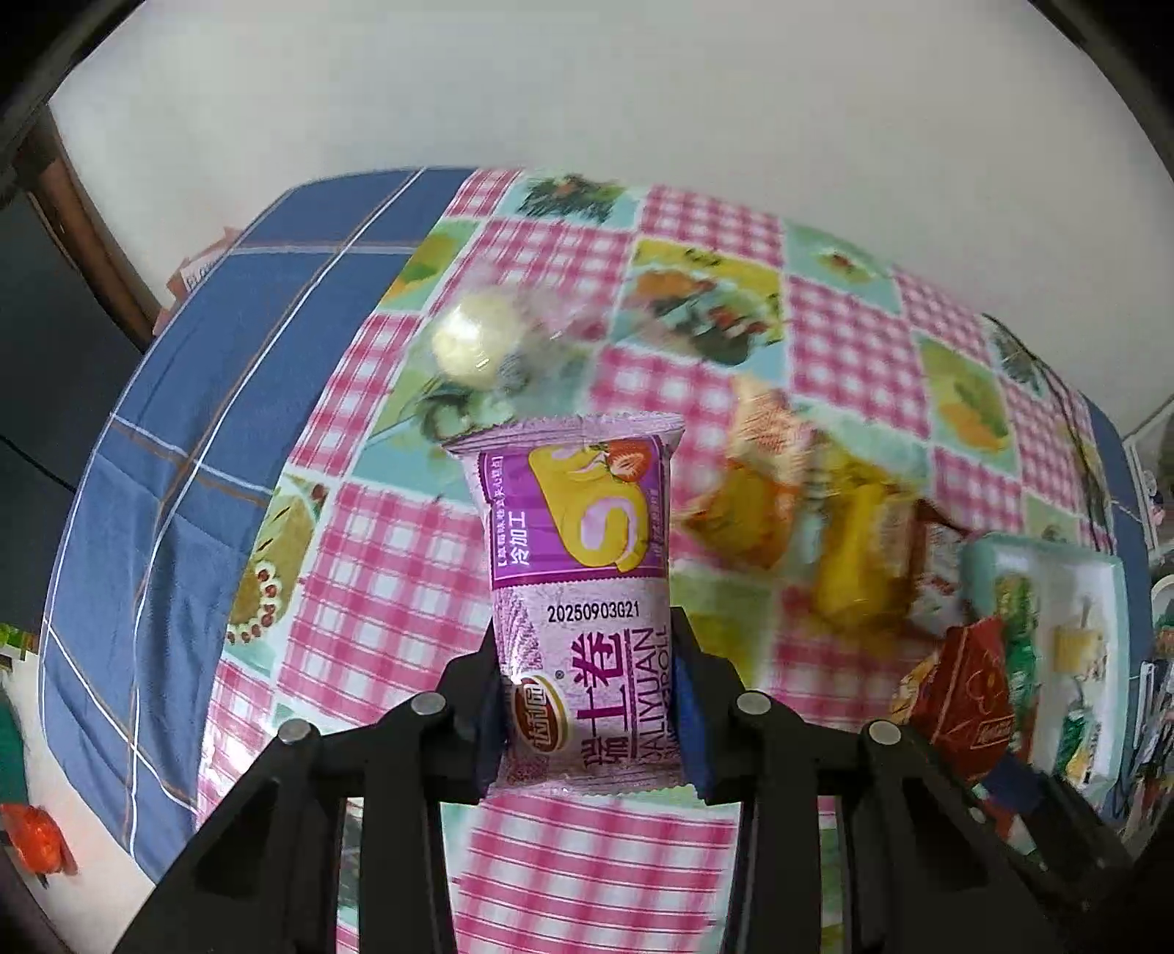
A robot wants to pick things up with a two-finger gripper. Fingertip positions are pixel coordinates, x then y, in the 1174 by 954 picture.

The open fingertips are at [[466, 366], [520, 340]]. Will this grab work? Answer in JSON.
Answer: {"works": false, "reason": "too_narrow"}

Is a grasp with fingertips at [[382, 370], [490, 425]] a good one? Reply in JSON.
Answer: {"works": false, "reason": "misses"}

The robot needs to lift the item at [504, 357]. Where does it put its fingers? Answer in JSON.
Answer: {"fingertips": [[425, 358], [572, 347]]}

